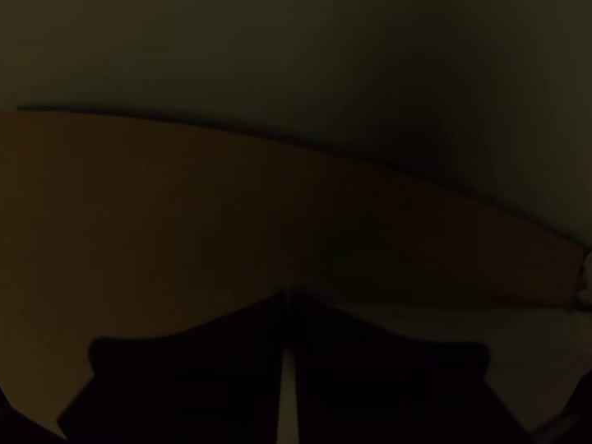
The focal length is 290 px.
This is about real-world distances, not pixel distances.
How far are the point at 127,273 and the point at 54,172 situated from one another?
0.11m

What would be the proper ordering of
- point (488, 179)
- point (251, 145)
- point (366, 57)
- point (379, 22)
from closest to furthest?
point (379, 22), point (366, 57), point (251, 145), point (488, 179)

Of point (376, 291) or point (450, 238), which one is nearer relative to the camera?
point (376, 291)

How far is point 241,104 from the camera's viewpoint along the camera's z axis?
0.20 m

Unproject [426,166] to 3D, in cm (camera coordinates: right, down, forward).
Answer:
(12.5, -5.3, 24.9)

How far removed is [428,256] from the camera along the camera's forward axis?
20.1 cm

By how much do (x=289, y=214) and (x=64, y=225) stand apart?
157 millimetres

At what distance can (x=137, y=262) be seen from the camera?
150 millimetres

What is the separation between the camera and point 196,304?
0.492 feet

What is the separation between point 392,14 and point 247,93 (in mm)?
117

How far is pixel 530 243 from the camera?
24.8 centimetres

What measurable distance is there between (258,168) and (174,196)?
0.06m

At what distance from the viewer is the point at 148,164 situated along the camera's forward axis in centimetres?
17.8

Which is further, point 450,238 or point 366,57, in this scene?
point 450,238

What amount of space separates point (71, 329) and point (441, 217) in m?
0.28

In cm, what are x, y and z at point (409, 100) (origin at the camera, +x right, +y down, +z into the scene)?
(8.3, -8.9, 18.4)

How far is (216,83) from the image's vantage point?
184 mm

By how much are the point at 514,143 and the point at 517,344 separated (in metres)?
0.18

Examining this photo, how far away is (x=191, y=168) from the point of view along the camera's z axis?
18.5 cm

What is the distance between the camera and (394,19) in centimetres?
12.7

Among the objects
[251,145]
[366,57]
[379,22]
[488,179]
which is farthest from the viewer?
[488,179]

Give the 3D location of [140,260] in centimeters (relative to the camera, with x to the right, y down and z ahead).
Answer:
(-9.3, 2.3, 15.1)

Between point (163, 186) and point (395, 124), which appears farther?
point (395, 124)
